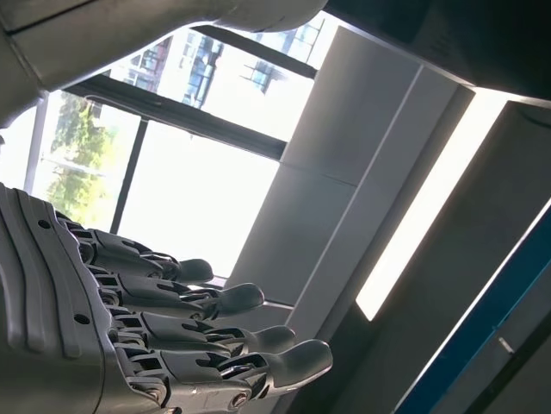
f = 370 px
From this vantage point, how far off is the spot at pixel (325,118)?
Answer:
Depth: 1796 mm.
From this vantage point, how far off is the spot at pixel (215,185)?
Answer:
Depth: 1990 mm.
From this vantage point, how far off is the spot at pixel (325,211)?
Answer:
Depth: 1945 mm.
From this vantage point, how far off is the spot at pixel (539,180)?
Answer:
Depth: 1563 mm.
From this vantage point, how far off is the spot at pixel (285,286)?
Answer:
Depth: 2052 mm.
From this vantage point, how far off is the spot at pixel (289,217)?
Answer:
Depth: 1930 mm.
